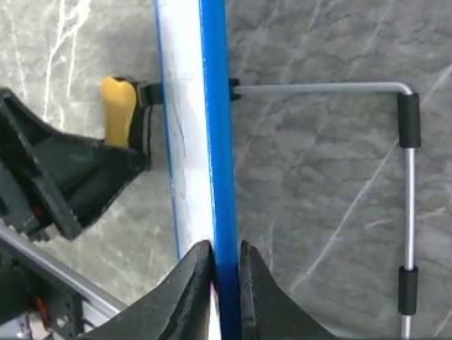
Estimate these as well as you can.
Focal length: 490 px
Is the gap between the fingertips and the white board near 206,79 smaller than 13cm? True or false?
True
